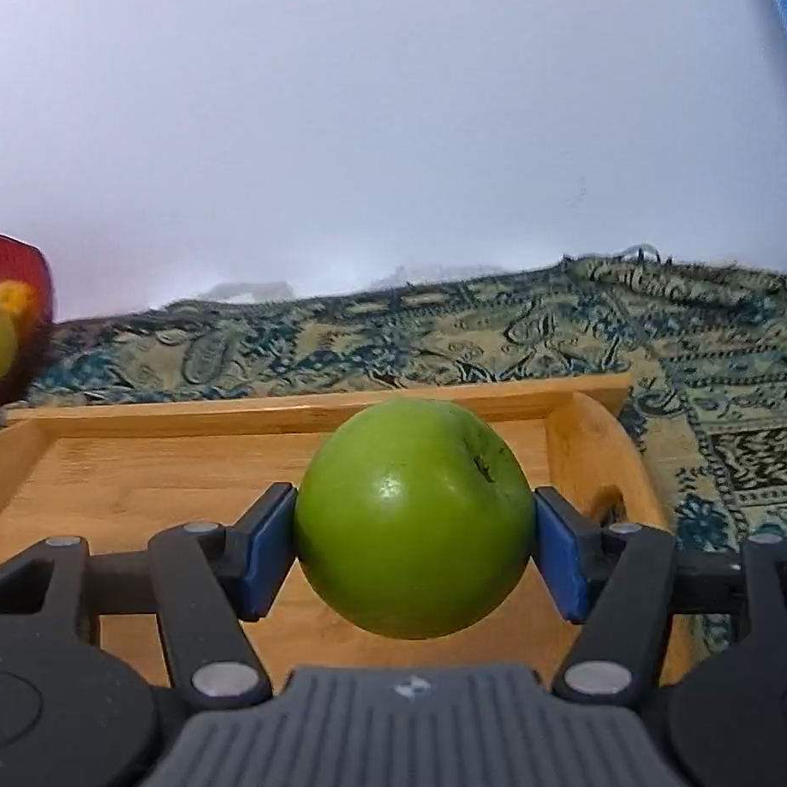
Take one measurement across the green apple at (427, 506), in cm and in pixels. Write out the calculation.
Physical span ≈ 4.8 cm
Edge pixels: (329, 606), (499, 435)
Apparent span = √((499 − 329)² + (606 − 435)²) = 241 px
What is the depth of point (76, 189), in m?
0.601
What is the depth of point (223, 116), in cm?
55.4
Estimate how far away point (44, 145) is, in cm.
57.8
